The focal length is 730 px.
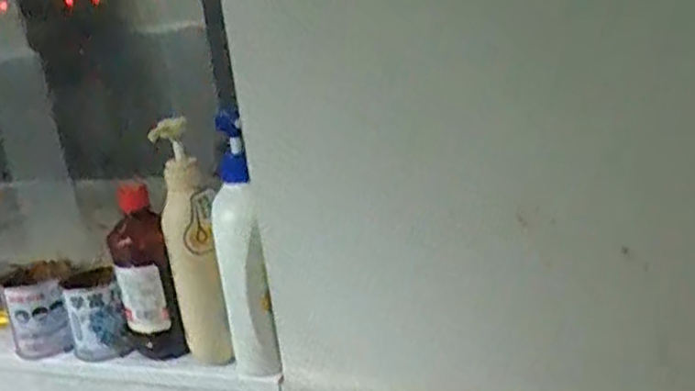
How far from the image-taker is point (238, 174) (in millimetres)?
660

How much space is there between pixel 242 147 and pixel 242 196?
0.158 ft

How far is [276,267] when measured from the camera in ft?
2.16

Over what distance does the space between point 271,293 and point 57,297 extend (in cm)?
24.8

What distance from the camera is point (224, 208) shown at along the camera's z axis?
2.244 ft

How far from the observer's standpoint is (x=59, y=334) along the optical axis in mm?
771

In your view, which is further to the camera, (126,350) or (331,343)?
(126,350)

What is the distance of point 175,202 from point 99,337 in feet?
0.60

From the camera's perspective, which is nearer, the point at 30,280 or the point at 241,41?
the point at 241,41

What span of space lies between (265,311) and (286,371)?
0.06m

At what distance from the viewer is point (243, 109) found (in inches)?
24.34

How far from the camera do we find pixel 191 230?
2.218 ft

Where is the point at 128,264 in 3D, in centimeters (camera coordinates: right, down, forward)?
(-21.8, 6.9, 72.5)

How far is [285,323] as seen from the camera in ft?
2.21

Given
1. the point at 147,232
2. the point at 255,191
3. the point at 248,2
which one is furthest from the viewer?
the point at 147,232

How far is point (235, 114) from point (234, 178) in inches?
2.52

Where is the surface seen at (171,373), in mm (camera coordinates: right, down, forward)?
(-177, 179, 733)

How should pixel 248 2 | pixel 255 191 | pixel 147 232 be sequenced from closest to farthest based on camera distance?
1. pixel 248 2
2. pixel 255 191
3. pixel 147 232

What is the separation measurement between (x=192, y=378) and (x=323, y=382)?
0.466ft

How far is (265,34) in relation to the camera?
0.56m

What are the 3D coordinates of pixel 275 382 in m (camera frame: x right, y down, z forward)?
(-0.068, 0.177, 0.690)

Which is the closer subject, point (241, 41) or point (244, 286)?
point (241, 41)

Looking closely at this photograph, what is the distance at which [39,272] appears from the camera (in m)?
0.79
